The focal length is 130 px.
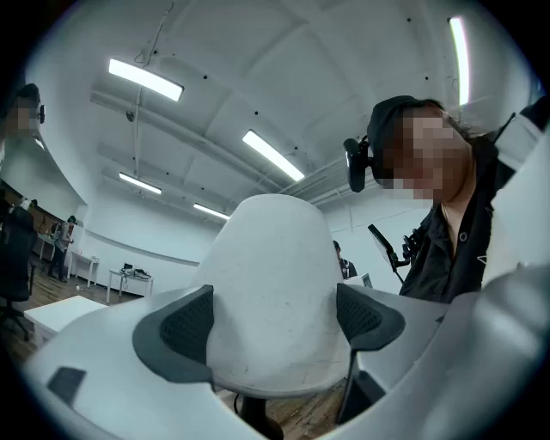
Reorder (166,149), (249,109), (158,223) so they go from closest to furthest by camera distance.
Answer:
(249,109) → (166,149) → (158,223)

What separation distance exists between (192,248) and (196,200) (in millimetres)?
1715

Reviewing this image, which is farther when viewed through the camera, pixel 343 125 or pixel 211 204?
pixel 211 204

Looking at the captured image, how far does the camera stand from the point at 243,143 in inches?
97.05

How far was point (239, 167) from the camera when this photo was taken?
2.936 m

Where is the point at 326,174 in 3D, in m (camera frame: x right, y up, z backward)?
(1.108, 1.033, -2.683)

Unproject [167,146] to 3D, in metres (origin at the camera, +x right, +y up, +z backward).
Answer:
(-2.518, 1.722, -2.202)

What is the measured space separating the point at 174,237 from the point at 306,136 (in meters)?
4.906

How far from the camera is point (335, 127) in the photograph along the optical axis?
215.4cm

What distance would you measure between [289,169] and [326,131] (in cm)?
125.9

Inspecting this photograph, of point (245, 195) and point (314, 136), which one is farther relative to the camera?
point (245, 195)

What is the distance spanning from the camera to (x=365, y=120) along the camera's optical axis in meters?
1.907

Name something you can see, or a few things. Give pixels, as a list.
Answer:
- shade (270, 283)

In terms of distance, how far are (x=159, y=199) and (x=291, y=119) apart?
4.415m

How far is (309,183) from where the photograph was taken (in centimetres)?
297.1

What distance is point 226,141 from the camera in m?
2.396

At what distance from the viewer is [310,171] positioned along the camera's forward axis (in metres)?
3.175

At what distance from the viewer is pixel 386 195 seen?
2191mm
